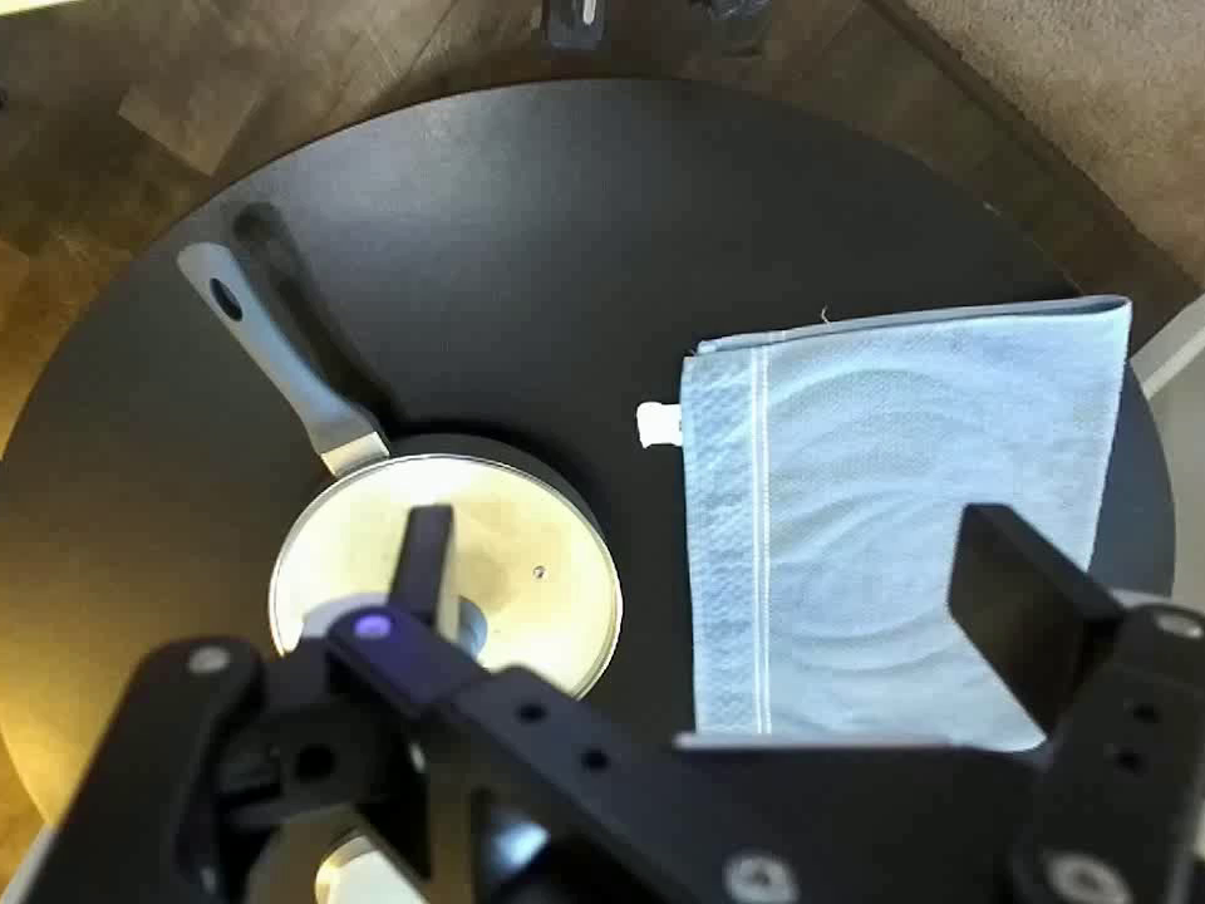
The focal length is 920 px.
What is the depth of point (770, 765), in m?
0.10
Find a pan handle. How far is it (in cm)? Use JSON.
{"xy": [344, 435], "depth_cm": 67.6}
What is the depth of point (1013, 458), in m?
0.72
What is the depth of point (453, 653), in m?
0.11
